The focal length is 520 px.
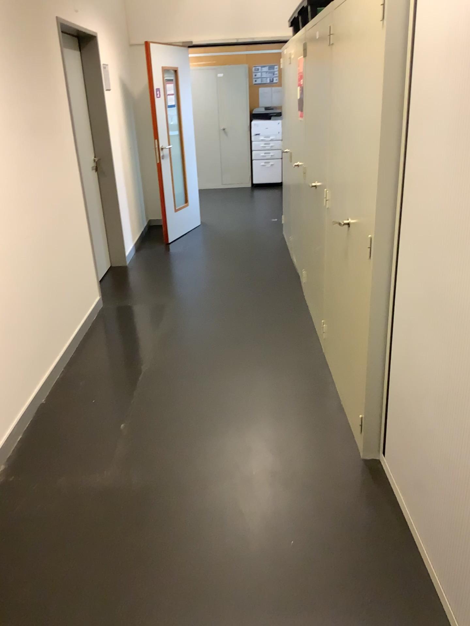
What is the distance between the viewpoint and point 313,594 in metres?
1.69

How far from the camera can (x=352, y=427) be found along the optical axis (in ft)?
8.06

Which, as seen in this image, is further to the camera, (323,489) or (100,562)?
(323,489)

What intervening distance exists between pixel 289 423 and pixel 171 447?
58cm

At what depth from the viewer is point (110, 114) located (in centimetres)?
495

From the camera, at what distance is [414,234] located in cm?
167

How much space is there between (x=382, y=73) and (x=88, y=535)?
196 cm

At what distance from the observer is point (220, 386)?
2.92 meters

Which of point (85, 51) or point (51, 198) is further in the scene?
point (85, 51)

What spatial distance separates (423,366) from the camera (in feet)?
5.44

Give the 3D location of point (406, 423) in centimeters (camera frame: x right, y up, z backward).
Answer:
(61, -42, -185)

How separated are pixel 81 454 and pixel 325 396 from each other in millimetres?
1268

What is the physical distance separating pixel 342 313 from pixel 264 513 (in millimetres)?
1018

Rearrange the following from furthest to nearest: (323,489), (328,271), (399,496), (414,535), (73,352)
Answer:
(73,352) > (328,271) > (323,489) > (399,496) > (414,535)

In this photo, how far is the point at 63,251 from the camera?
326 cm

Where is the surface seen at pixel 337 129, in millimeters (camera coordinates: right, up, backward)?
(496, 844, -2488)

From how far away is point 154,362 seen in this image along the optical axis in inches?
127

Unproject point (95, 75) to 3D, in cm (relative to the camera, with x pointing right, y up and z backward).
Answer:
(-122, 203, -459)

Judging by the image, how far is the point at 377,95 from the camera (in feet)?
5.97

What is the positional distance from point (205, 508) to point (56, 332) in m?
1.52

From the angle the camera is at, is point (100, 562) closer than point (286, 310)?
Yes

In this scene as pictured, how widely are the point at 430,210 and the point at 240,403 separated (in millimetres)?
1552

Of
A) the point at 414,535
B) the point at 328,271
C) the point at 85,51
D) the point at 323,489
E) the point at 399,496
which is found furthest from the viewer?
the point at 85,51
